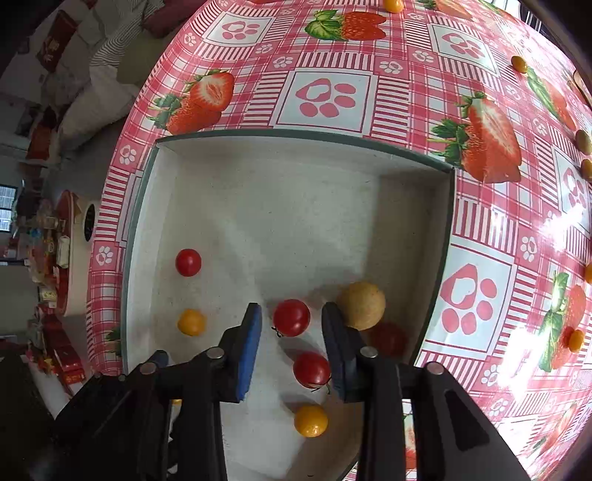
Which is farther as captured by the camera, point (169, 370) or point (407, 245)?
point (407, 245)

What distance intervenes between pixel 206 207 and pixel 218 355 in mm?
122

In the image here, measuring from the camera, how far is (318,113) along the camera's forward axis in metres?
0.147

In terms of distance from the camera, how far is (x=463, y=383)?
0.105m

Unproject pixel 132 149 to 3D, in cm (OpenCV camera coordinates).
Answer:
(-14.6, -9.5, 15.7)

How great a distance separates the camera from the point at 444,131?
11.7cm

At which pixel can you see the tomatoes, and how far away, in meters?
[291, 317], 0.122 meters

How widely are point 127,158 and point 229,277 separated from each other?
0.148 metres

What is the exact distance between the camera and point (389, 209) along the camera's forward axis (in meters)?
0.127

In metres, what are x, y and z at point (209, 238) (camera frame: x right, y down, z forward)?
(-0.061, -0.011, 0.164)

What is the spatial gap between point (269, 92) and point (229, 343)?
0.191 meters

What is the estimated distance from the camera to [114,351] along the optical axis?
0.586ft

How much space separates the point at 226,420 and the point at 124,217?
0.680 feet

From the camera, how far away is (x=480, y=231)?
109 mm

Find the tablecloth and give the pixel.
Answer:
[326,96]

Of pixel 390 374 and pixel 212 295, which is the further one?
pixel 212 295

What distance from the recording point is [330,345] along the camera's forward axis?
8.9cm

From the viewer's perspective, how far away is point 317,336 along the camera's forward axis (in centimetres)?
13.6

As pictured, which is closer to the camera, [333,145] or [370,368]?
[370,368]

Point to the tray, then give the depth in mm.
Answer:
(296, 207), 144 mm
